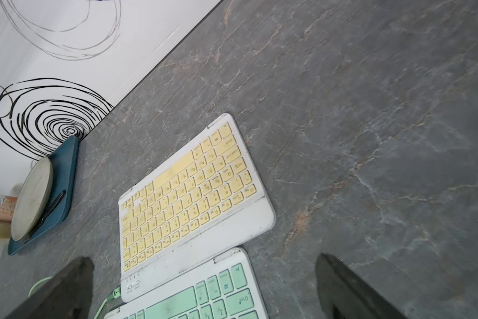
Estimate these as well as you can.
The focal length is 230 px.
<question>What translation, sideways and vertical only, points the jaws at the green keyboard located at (215,310)? (in cm)</question>
<answer>Right by 0.9 cm; down by 16.4 cm.</answer>
<question>Let me know the depth of the wireless keyboard located at (199,207). (in cm)</question>
<answer>28.8 cm.</answer>
<question>sideways move needed to align with the wireless keyboard located at (199,207)? (in cm)</question>
<answer>Left by 0.9 cm.</answer>
